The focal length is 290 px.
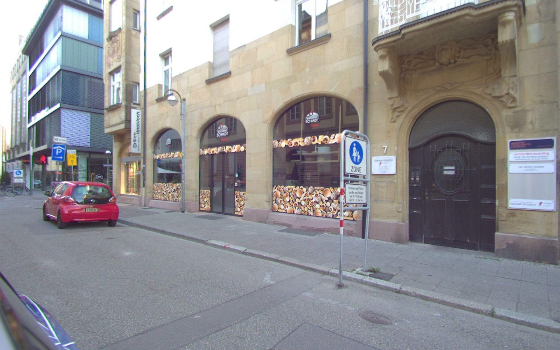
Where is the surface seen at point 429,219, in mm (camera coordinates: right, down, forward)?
(3301, 957, 6258)

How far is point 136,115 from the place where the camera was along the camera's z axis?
14850 mm

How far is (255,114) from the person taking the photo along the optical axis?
9514mm

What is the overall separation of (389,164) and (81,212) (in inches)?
354

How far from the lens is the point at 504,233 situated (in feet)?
16.8

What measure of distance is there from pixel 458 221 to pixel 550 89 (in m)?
2.68

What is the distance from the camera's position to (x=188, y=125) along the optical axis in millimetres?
12098

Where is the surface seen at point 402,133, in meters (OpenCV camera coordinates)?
(2.80, -0.87, 6.44)

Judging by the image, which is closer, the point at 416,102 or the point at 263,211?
the point at 416,102

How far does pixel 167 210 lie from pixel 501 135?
1210 cm

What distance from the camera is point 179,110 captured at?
1265 centimetres

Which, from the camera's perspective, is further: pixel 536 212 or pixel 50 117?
pixel 50 117

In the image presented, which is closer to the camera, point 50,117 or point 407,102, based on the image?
point 407,102

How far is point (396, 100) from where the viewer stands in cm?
639

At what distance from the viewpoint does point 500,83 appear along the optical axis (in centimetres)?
522

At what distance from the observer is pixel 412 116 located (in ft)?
20.7

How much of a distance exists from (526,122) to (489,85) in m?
0.88

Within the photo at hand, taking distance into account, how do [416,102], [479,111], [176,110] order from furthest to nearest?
[176,110] → [479,111] → [416,102]

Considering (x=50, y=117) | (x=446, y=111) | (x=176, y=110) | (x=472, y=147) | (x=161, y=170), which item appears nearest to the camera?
(x=472, y=147)

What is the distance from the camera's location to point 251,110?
9.63 m

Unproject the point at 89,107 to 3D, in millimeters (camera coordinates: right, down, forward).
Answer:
(-20556, -7130, 32222)

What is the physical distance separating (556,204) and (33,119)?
1769 inches

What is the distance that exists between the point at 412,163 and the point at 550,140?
2326mm
